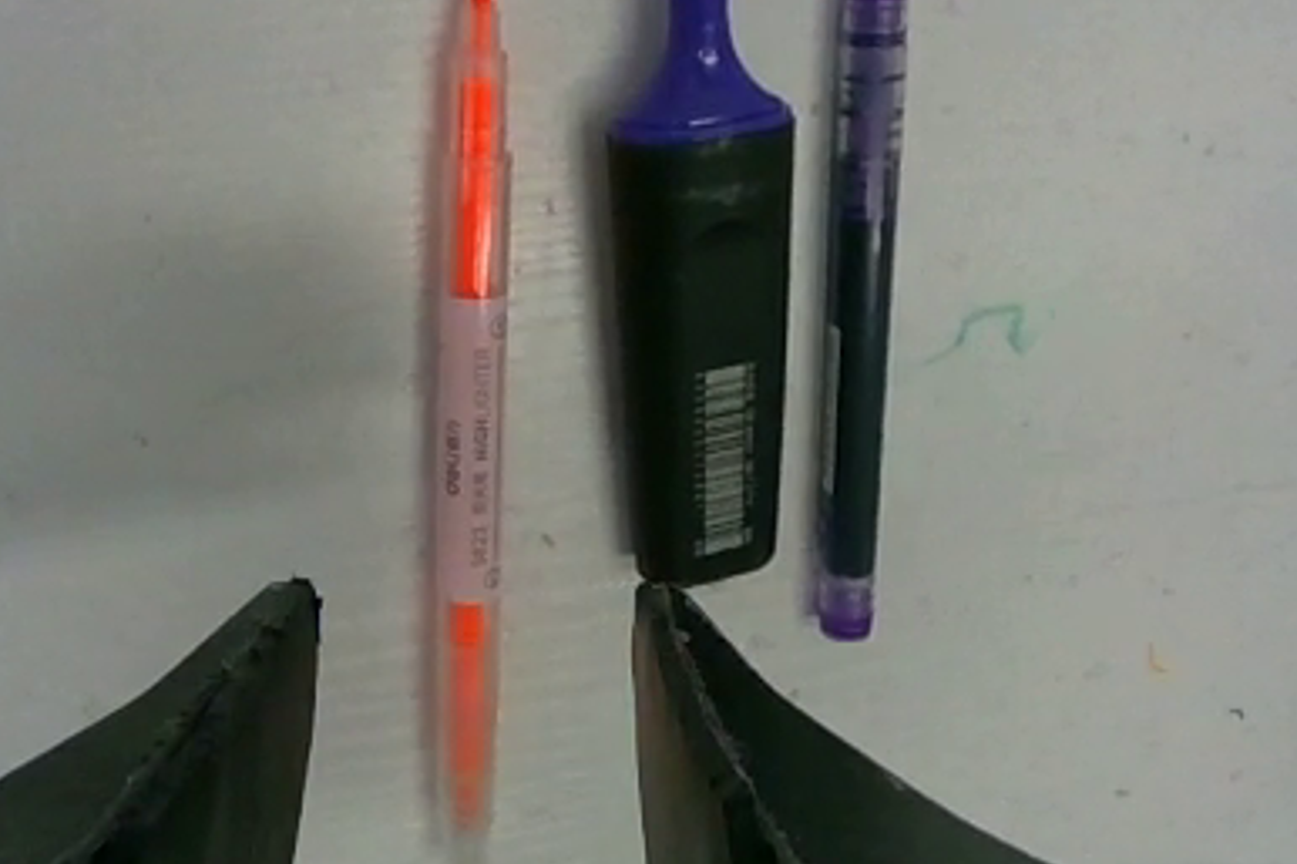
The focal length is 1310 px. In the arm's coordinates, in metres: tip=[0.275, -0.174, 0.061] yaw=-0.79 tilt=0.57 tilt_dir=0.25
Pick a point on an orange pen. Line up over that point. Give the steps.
Orange pen: pixel (472, 307)
Where the gripper would land: (394, 427)
Offset right in the image ~ 0.011 m
Offset up in the image ~ 0.019 m
Image right, in the arm's axes = (cos(yaw), sin(yaw)) = (cos(-0.79), sin(-0.79)) = (0.704, -0.710)
Image up, in the arm's axes = (-sin(yaw), cos(yaw)) = (0.710, 0.704)
Move = offset right * image right + offset up * image up = 0.011 * (0.704, -0.710) + 0.019 * (0.710, 0.704) = (0.021, 0.006) m
New position = tip + move = (0.275, -0.174) + (0.021, 0.006) = (0.296, -0.168) m
Length of the move = sqrt(0.021**2 + 0.006**2) = 0.022 m
Lined up to begin with (within 0.02 m)? 0.022 >= 0.02, so no
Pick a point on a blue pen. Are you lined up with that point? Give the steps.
Blue pen: pixel (875, 5)
Where the gripper would land: (394, 427)
Offset right in the image ~ 0.071 m
Offset up in the image ~ 0.060 m
Image right, in the arm's axes = (cos(yaw), sin(yaw)) = (cos(-0.79), sin(-0.79)) = (0.704, -0.710)
Image up, in the arm's axes = (-sin(yaw), cos(yaw)) = (0.710, 0.704)
Move = offset right * image right + offset up * image up = 0.071 * (0.704, -0.710) + 0.060 * (0.710, 0.704) = (0.093, -0.008) m
New position = tip + move = (0.275, -0.174) + (0.093, -0.008) = (0.368, -0.182) m
Length of the move = sqrt(0.093**2 + (-0.008)**2) = 0.093 m
Lined up (within 0.02 m)? 0.093 >= 0.02, so no
